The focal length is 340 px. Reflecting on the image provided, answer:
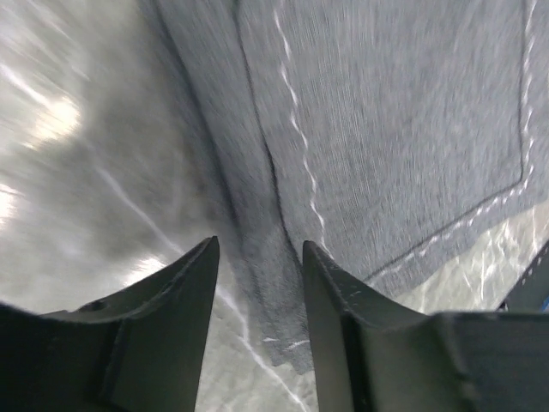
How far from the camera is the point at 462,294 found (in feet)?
0.919

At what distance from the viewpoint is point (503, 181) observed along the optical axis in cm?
25.8

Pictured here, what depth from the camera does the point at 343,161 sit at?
18.9 centimetres

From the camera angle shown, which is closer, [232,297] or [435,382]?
[435,382]

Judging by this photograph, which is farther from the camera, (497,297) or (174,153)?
(497,297)

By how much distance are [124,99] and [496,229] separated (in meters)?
0.286

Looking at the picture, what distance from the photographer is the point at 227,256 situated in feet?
0.584

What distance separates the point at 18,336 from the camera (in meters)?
0.038

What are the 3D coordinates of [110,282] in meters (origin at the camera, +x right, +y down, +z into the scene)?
(-0.077, 0.035, 0.157)

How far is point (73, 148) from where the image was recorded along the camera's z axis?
0.135 meters

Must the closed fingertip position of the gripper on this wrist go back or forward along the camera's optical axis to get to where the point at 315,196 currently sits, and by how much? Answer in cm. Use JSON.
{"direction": "forward", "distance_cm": 3.9}

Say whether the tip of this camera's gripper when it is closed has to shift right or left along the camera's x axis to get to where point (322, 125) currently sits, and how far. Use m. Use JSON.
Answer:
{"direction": "right", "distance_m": 0.032}

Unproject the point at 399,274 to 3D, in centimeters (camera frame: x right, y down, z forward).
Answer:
(8.8, 4.6, 23.4)

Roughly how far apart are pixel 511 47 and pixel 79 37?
25.2 cm

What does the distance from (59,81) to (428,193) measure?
0.696 ft

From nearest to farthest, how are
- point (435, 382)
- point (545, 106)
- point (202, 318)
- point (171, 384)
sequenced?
1. point (435, 382)
2. point (171, 384)
3. point (202, 318)
4. point (545, 106)

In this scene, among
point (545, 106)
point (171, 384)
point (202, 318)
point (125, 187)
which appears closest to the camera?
point (171, 384)

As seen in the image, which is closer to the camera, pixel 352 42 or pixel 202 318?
pixel 202 318

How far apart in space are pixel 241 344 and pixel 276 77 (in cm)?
15.0

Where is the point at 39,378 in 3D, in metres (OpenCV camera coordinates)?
(-0.030, 0.022, 0.042)

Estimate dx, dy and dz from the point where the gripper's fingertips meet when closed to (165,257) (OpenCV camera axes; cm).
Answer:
(-4.7, 0.7, 1.5)

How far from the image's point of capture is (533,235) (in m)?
0.299

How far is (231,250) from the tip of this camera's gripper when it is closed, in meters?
0.033

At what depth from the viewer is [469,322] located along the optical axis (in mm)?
33

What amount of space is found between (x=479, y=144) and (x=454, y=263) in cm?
9.2

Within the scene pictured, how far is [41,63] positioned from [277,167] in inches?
4.21

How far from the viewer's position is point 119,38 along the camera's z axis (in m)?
0.131
